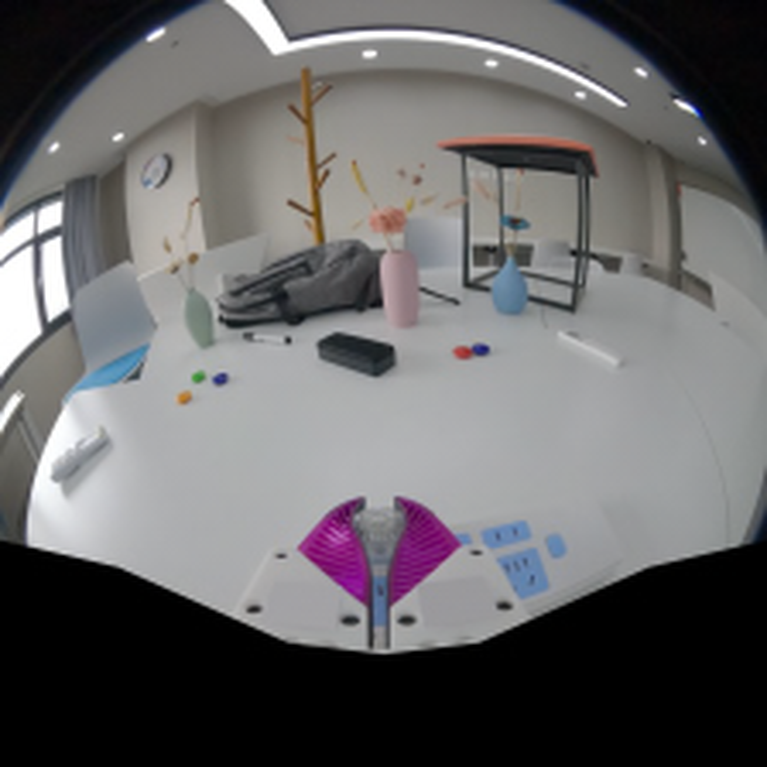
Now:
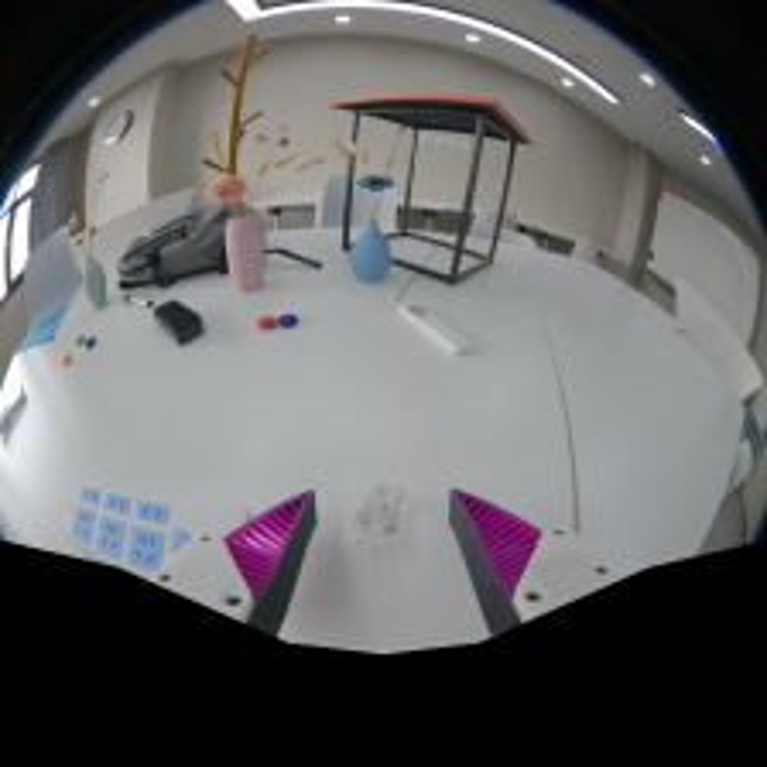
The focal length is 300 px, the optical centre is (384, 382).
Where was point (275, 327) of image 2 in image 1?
[471, 355]
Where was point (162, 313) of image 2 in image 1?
[335, 345]
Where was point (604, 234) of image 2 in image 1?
[642, 244]
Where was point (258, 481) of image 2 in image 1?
[558, 480]
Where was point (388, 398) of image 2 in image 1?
[600, 403]
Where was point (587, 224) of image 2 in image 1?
[626, 237]
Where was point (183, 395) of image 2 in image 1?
[422, 422]
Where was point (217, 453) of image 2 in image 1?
[506, 467]
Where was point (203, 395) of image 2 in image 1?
[448, 419]
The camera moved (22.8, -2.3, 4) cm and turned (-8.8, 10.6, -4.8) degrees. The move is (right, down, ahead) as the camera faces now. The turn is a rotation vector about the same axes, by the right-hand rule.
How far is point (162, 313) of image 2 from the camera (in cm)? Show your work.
In image 1: (335, 345)
Lens distortion: too large to triangulate
Depth ≈ 40.5 cm
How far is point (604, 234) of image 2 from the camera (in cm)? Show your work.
In image 1: (642, 244)
Lens distortion: too large to triangulate
Depth ≈ 256.2 cm
